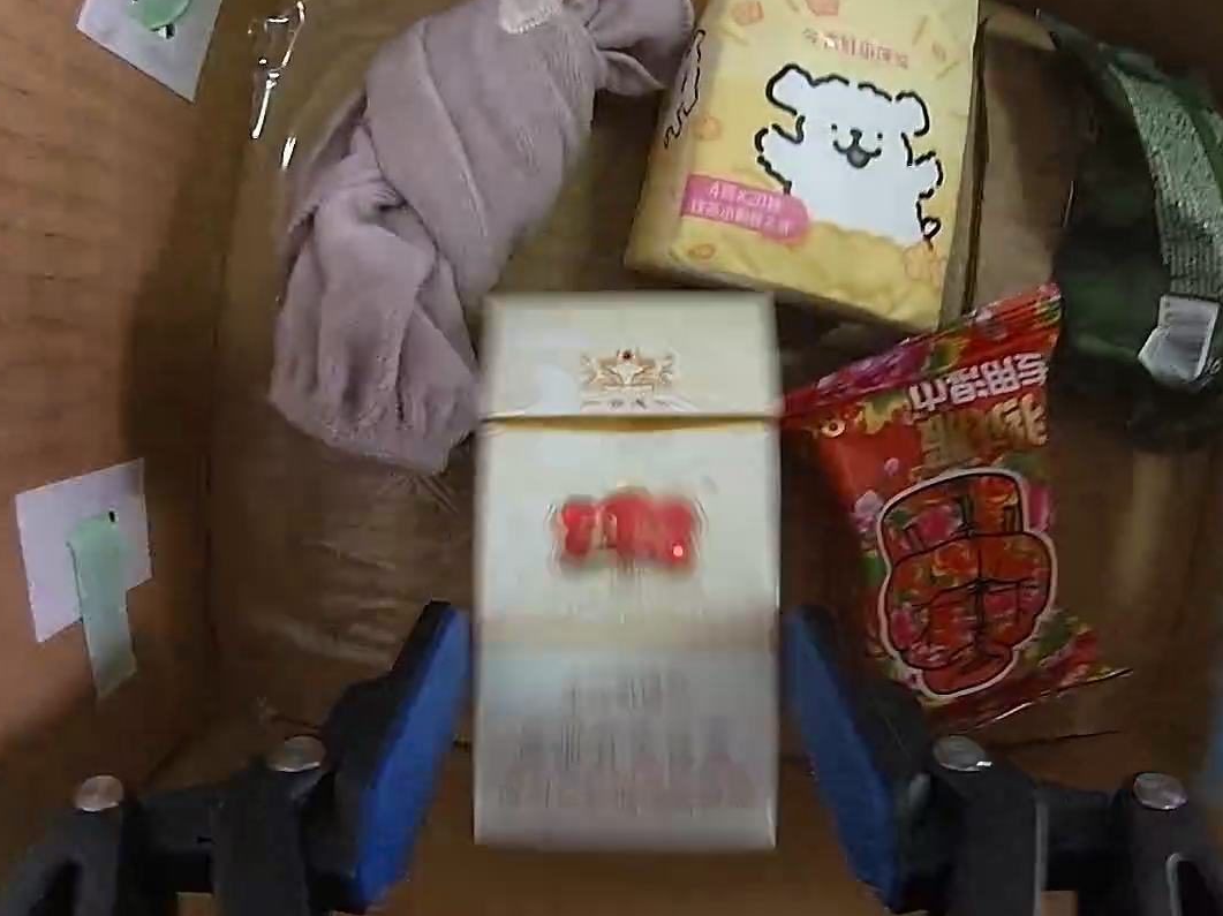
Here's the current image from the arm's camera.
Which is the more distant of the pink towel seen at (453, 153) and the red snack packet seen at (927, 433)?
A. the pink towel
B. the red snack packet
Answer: B
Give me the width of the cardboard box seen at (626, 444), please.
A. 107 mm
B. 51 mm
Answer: B
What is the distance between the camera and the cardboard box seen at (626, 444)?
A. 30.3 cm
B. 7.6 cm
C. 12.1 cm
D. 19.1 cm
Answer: C
